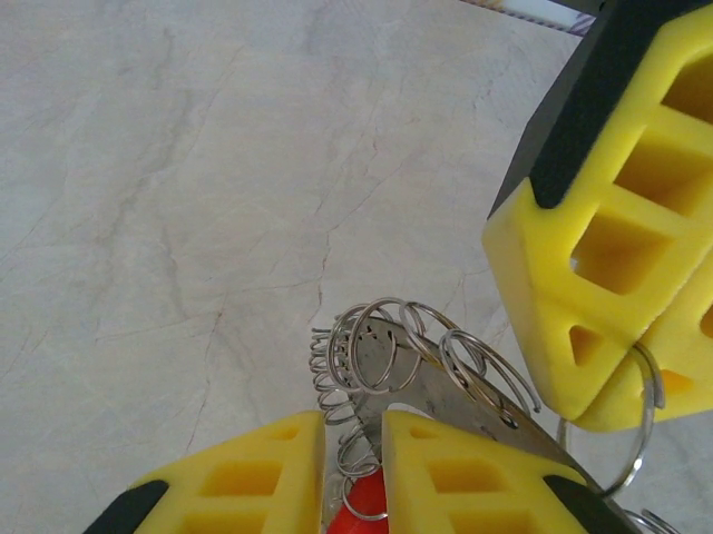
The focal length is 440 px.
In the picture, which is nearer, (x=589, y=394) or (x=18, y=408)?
(x=589, y=394)

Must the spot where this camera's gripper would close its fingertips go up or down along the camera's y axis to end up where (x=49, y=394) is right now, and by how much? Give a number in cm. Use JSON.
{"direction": "down", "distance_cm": 2.0}

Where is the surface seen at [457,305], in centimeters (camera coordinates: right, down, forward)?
(6.1, 2.1, 25.0)

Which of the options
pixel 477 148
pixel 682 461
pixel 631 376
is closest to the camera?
pixel 631 376

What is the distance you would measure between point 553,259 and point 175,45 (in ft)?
1.312

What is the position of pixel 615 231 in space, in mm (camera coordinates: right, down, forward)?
(38, -5, 62)

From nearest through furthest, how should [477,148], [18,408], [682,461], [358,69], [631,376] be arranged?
[631,376]
[18,408]
[682,461]
[477,148]
[358,69]

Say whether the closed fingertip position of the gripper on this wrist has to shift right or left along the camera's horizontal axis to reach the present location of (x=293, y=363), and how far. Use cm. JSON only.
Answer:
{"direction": "left", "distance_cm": 2.9}

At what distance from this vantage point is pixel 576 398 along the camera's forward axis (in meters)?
0.067

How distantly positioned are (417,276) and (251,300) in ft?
0.316

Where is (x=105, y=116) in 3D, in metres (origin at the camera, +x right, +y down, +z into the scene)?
(-0.171, -0.106, 0.302)

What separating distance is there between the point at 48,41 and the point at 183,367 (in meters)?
0.311

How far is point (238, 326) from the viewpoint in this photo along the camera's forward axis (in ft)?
0.732

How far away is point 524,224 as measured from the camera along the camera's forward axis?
0.208 ft

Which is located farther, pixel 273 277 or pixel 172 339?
pixel 273 277

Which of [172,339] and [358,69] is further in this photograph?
[358,69]

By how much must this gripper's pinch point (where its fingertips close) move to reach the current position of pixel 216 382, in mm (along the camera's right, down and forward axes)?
(-63, 18, 112)

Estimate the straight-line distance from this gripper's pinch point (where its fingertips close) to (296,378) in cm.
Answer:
12.3

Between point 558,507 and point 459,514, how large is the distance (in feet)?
0.042

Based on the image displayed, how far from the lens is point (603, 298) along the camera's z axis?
0.061 metres

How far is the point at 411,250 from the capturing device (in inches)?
10.61

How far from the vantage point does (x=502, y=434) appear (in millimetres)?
92

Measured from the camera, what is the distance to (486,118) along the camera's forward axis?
1.211 feet

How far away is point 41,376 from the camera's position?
0.195 meters

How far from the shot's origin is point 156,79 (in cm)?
33.5

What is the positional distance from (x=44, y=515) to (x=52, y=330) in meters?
0.081

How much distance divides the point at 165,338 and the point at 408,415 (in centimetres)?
16.4
